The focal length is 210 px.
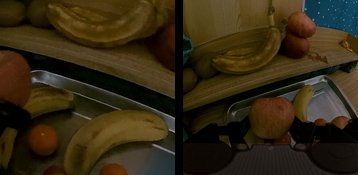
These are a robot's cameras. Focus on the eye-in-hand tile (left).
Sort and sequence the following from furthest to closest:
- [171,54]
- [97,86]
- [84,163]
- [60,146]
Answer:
[97,86]
[171,54]
[60,146]
[84,163]

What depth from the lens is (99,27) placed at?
0.264m

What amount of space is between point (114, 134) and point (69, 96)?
0.251 ft

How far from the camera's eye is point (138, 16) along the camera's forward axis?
24.9 centimetres

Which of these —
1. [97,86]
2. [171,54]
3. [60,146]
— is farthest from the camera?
[97,86]

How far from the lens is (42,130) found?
0.678 feet

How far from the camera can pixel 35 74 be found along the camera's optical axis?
0.299 m

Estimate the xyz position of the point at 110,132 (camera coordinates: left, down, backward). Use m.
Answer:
(-0.024, 0.046, -0.211)

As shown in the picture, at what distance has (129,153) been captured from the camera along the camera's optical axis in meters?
0.226

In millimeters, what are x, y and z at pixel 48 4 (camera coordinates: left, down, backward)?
(51, -120, -280)

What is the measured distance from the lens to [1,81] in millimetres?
149

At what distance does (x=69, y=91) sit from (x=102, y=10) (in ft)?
0.460

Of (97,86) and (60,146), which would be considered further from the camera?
(97,86)

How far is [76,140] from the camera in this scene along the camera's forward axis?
202mm

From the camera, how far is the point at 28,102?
229 mm

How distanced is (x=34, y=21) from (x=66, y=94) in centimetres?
14.2

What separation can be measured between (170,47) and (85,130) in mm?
150

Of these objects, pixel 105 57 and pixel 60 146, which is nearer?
pixel 60 146

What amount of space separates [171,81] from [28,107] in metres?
0.174

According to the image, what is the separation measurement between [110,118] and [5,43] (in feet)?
0.633

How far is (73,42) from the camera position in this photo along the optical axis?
0.293 meters

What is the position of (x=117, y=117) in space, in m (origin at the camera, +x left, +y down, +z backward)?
(-0.033, 0.031, -0.224)

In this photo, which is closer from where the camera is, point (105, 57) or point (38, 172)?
point (38, 172)
